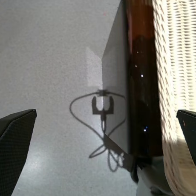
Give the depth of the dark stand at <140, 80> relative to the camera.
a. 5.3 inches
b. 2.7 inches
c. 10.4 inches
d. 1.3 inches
c

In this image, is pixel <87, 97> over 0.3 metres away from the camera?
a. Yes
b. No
a

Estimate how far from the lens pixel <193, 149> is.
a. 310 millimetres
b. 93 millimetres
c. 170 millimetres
b

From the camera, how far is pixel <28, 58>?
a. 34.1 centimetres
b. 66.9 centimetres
b

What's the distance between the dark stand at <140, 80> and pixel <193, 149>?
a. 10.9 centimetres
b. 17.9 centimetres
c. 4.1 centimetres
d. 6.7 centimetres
b

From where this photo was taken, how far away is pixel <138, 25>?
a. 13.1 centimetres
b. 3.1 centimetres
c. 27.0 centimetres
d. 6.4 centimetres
c

